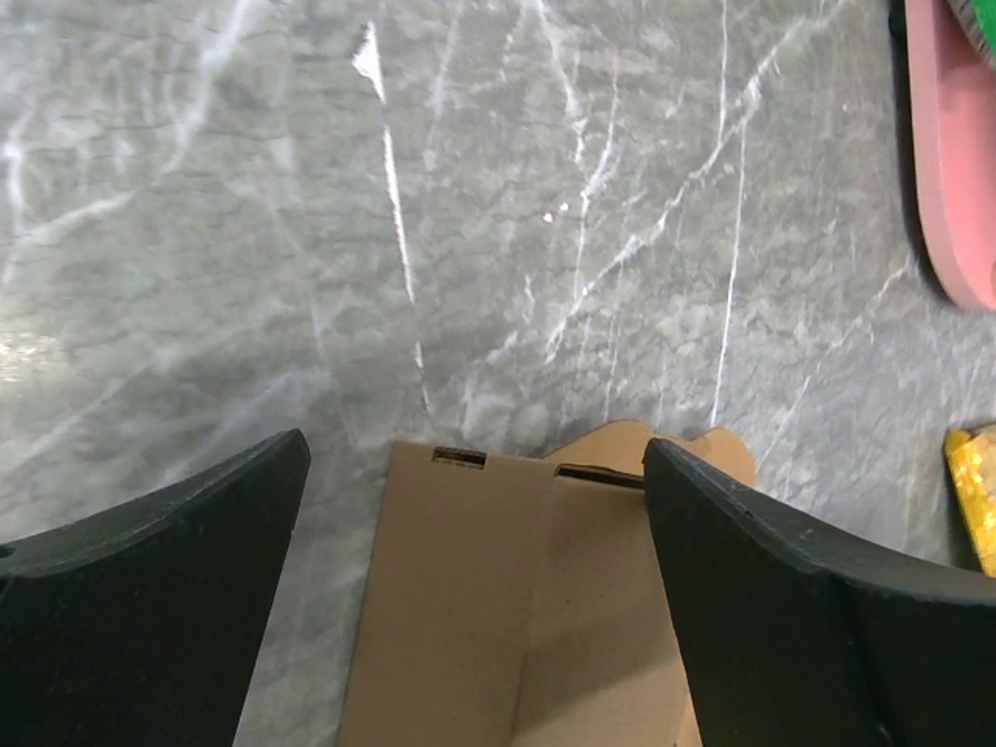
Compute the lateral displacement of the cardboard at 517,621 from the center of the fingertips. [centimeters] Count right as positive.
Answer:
1.2
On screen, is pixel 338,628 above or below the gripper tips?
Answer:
below
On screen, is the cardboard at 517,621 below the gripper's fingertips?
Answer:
yes
